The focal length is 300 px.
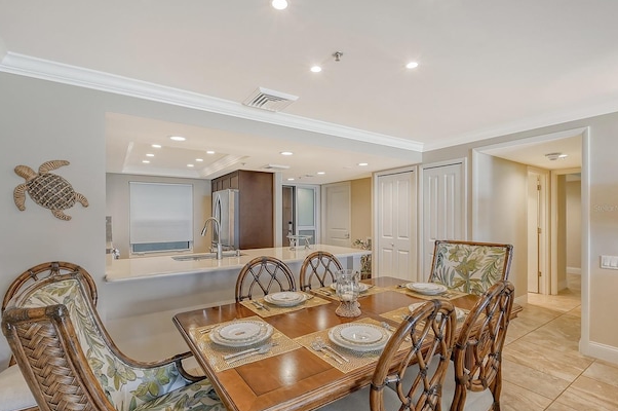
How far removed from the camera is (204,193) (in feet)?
21.2

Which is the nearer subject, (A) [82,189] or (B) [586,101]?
(A) [82,189]

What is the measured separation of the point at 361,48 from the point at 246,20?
0.70 meters

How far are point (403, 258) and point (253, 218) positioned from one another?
2.57m

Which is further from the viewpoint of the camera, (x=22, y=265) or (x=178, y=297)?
(x=178, y=297)

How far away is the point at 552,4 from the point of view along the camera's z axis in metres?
1.48

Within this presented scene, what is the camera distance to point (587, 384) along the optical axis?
7.93 feet

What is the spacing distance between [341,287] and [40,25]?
2153mm

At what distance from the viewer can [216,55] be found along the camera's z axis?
1.88m

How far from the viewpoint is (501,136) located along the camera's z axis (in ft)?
11.6

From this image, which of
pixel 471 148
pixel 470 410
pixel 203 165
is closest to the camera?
pixel 470 410

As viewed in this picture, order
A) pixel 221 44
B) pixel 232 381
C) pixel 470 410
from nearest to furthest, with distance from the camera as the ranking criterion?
pixel 232 381 < pixel 470 410 < pixel 221 44

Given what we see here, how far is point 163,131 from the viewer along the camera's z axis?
2624 mm

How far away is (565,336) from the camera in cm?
331

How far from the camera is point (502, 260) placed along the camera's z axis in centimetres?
220

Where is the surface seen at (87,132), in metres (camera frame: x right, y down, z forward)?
(-1.57, -0.52, 2.06)

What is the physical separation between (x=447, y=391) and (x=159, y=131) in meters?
2.80

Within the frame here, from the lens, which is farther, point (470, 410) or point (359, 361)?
point (470, 410)

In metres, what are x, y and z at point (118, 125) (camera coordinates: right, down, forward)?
(-1.61, -0.67, 2.47)

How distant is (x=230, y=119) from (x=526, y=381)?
131 inches

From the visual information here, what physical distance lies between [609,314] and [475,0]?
313 centimetres

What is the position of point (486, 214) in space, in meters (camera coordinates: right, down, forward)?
(2.29, 0.12, 3.90)

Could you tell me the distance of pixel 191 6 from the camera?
4.69 ft
